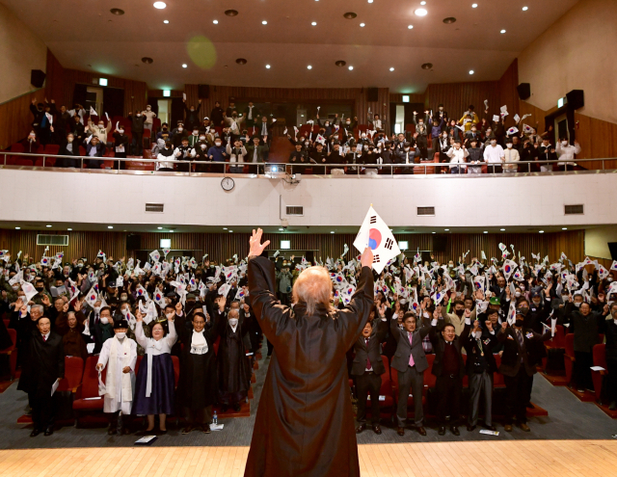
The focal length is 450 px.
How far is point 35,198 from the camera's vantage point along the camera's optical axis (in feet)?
36.4

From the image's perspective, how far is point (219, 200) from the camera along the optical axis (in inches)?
477

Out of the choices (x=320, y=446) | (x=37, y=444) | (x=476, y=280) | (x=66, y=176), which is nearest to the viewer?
(x=320, y=446)

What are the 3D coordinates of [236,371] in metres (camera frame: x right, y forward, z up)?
(-1.02, 6.35, -1.90)

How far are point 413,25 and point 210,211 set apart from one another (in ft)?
28.9

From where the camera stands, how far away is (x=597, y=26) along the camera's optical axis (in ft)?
39.9

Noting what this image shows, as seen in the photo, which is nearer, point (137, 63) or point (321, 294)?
point (321, 294)

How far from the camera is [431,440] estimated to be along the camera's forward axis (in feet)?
18.4

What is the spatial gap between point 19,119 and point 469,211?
544 inches

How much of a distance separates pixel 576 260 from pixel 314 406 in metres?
14.4

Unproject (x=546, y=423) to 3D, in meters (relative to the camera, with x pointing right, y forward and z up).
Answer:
(3.33, 6.24, -2.59)

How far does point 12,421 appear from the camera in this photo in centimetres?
612

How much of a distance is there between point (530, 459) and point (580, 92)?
1228cm

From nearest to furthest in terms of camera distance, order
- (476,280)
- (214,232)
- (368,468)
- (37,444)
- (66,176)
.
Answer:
(368,468) → (37,444) → (476,280) → (66,176) → (214,232)

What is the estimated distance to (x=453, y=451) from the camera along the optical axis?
4227 millimetres

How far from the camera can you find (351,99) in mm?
19141

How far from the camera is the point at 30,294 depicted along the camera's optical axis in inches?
282

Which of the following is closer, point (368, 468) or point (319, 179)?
point (368, 468)

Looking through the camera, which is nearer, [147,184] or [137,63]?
[147,184]

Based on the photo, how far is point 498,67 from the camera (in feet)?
56.5

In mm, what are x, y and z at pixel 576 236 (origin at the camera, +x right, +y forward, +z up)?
(8341, 13883, 60)

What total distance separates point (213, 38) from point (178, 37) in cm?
116

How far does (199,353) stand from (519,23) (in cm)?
1419
